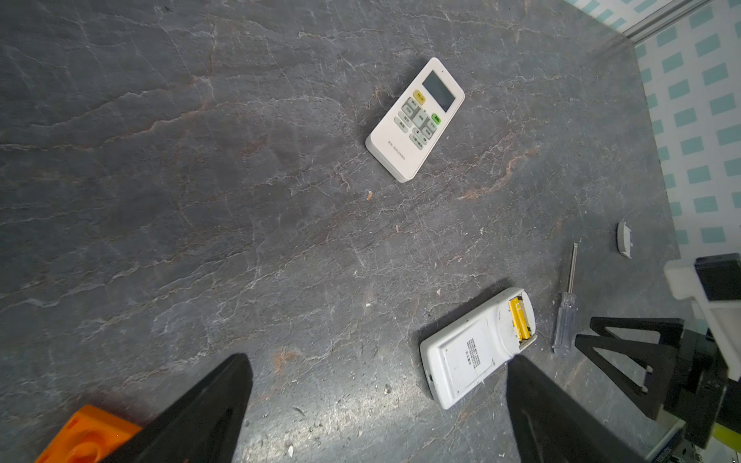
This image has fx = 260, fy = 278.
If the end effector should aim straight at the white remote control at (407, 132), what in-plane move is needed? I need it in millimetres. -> right by 34 millimetres, up by 50 millimetres
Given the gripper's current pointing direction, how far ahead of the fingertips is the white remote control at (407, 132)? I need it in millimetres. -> 193 millimetres
